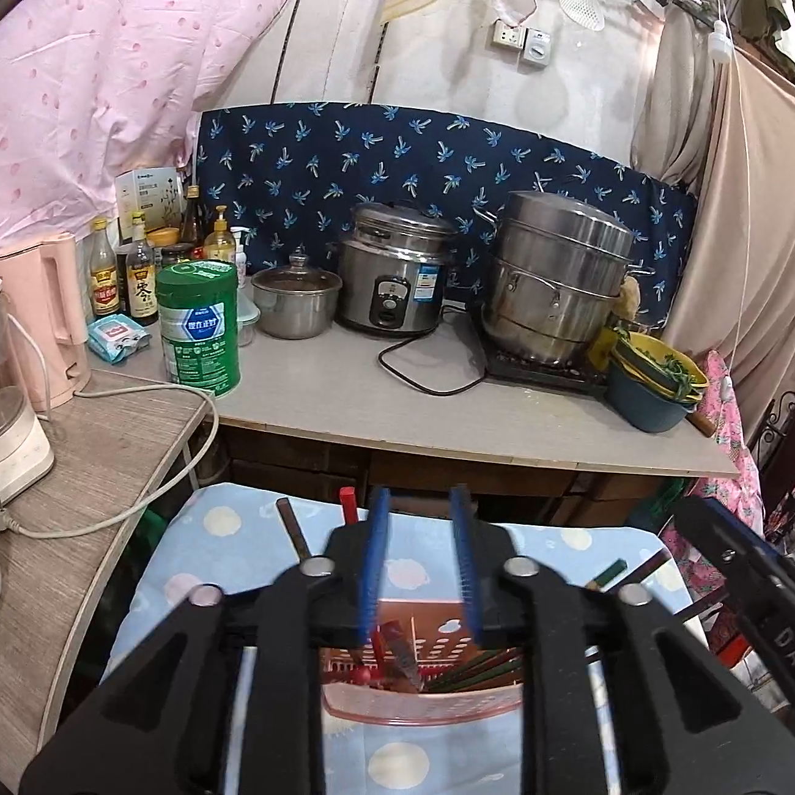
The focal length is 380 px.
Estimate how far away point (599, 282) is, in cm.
62.5
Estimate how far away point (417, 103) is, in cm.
80.9
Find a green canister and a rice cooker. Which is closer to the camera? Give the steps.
Green canister: pixel (195, 293), depth ~ 41.8 cm
Rice cooker: pixel (395, 255), depth ~ 68.6 cm
Depths: 41.8 < 68.6
Closer to the camera: green canister
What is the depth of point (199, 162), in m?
0.770
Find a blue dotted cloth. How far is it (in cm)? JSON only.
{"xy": [229, 539], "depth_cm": 36.7}
